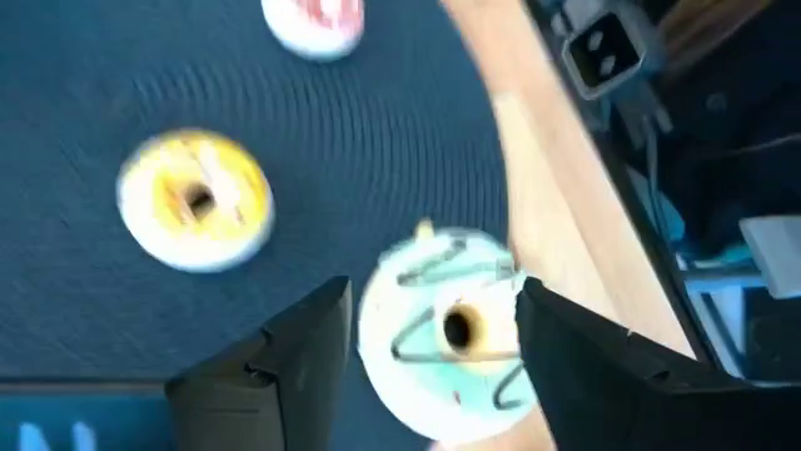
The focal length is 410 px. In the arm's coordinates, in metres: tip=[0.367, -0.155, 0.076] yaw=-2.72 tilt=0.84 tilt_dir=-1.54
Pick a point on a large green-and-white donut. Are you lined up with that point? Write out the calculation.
Large green-and-white donut: at (446, 337)
Where the gripper would land if lowered vertically: (369, 334)
Gap right in the image ≈ 0.032 m
Gap up in the image ≈ 0.000 m
Image right, in the arm's axes = (cos(yaw), sin(yaw)) = (cos(-2.72), sin(-2.72)) = (-0.912, -0.409)
Image up, in the arm's axes = (-sin(yaw), cos(yaw)) = (0.409, -0.912)
Move = gap right × image right + gap up × image up = 0.032 × (-0.912, -0.409) + 0.000 × (0.409, -0.912) = (-0.029, -0.013) m
Goal = tip + move = (0.367, -0.155) + (-0.029, -0.013) = (0.338, -0.168) m
Distance to move = √((-0.029)² + (-0.013)²) = 0.032 m
Lined up (within 0.02 m)? 0.032 ≥ 0.02, so no
